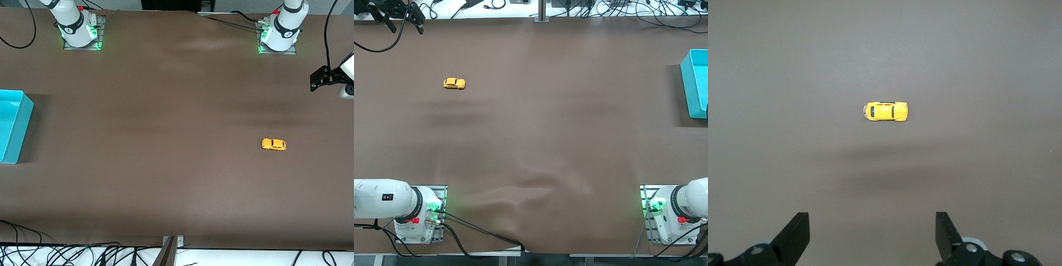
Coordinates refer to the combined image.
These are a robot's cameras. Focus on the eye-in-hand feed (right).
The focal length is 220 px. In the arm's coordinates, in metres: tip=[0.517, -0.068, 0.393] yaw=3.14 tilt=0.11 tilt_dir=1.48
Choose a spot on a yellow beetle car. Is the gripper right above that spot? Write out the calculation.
Yellow beetle car: at (885, 112)
Where the gripper would land: (884, 128)
Error right in the image ≈ 0.004 m
Error up in the image ≈ 0.045 m
Image right, in the arm's axes = (cos(yaw), sin(yaw)) = (cos(3.14), sin(3.14)) = (-1.000, 0.002)
Image up, in the arm's axes = (-sin(yaw), cos(yaw)) = (-0.002, -1.000)
Move = error right · image right + error up · image up = 0.004 · (-1.000, 0.002) + 0.045 · (-0.002, -1.000) = (-0.004, -0.045) m
New position = tip + move = (0.517, -0.068) + (-0.004, -0.045) = (0.513, -0.113) m
Distance to move = √((-0.004)² + (-0.045)²) = 0.045 m
Lined up (within 0.02 m)? 0.045 ≥ 0.02, so no
